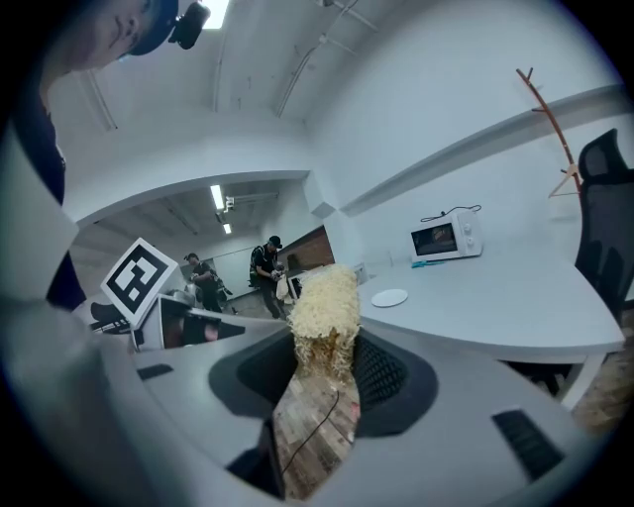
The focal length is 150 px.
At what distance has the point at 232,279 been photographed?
5.243 metres

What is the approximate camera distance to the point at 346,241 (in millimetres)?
1941

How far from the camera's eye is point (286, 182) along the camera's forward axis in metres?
3.142

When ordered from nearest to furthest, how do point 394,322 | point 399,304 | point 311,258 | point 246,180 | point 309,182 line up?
1. point 394,322
2. point 399,304
3. point 246,180
4. point 309,182
5. point 311,258

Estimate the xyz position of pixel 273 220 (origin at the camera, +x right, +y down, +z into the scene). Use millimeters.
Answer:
(-1472, -986, 4472)

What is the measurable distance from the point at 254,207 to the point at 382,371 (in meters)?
5.469

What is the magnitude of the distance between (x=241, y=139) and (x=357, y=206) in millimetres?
1744

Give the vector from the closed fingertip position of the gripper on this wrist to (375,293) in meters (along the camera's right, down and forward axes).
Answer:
(0.270, 0.148, 0.574)

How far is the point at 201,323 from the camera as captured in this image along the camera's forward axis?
0.105 m

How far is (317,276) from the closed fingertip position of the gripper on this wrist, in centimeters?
3.5

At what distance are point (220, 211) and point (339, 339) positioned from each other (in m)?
4.517

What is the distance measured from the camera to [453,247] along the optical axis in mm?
679

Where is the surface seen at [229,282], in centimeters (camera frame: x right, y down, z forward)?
(-355.0, 119.2, 517.9)

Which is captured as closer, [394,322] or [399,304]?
[394,322]

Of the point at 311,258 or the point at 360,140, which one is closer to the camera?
the point at 360,140

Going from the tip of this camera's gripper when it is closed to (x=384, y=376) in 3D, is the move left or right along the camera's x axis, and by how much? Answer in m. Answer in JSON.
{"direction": "right", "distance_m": 0.039}

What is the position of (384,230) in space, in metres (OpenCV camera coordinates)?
(0.714, -0.244, 1.590)

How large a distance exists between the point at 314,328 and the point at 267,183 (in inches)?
164.89

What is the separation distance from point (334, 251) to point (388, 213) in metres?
0.980

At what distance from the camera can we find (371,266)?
1503 millimetres

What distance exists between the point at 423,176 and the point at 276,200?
3.586 m

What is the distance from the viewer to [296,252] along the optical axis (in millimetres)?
3862

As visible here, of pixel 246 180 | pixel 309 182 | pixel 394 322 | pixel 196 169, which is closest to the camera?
pixel 394 322

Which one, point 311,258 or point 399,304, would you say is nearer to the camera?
point 399,304

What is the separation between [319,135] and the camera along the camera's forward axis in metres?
1.814

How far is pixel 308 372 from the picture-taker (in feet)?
0.297

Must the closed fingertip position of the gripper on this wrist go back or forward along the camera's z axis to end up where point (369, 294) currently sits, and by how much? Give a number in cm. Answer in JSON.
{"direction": "forward", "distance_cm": 59.0}
